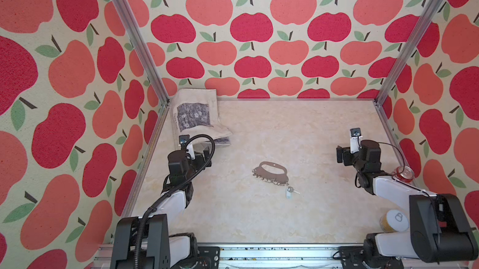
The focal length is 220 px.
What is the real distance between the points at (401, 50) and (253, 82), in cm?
72.5
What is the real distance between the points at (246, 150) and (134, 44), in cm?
68.8
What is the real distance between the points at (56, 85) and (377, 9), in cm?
113.0
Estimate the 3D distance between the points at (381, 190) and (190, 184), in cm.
56.3
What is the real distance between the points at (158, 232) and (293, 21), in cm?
90.7
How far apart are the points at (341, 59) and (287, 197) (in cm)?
70.3
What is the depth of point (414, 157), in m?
0.974
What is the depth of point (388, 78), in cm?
114.1
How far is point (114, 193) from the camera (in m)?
0.859
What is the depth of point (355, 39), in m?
1.022
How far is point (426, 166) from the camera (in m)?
0.923
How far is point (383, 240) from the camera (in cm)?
62.4
